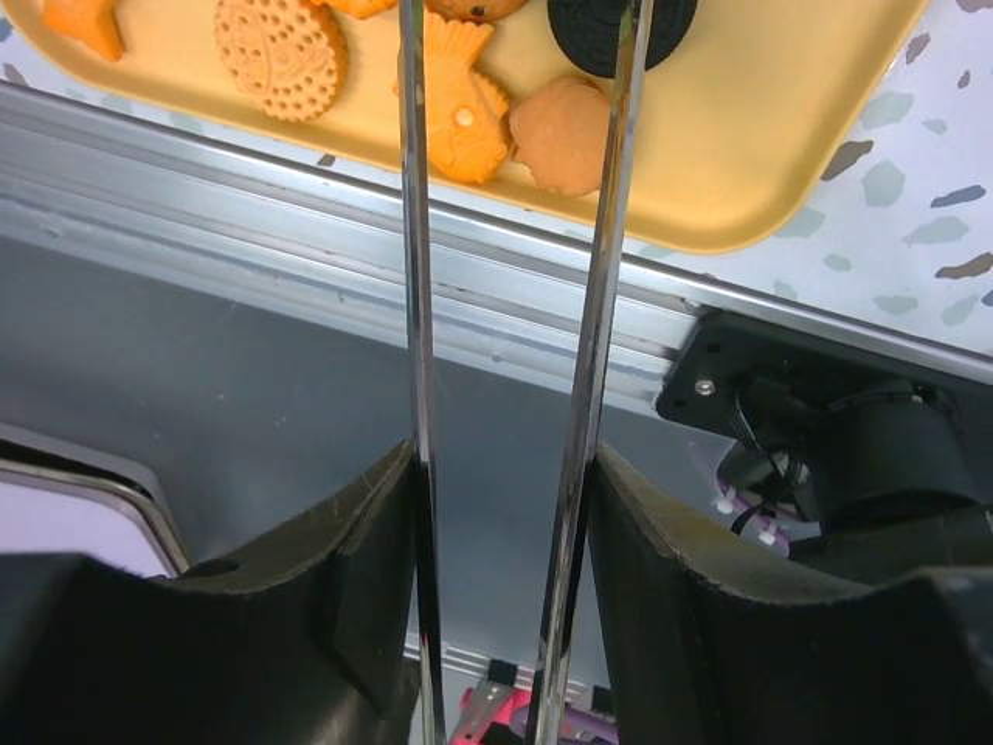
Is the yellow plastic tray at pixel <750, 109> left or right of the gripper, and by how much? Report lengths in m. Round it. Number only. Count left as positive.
-0.08
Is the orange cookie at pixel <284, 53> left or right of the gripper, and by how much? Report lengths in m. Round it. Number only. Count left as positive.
+0.08
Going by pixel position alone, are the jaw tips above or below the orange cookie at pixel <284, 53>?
below
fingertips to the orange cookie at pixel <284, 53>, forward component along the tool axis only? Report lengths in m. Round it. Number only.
0.15
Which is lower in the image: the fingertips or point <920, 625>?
point <920, 625>
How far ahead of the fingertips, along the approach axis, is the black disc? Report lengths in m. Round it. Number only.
0.13
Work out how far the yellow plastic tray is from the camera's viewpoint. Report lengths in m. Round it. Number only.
0.21
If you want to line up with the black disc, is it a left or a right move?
right
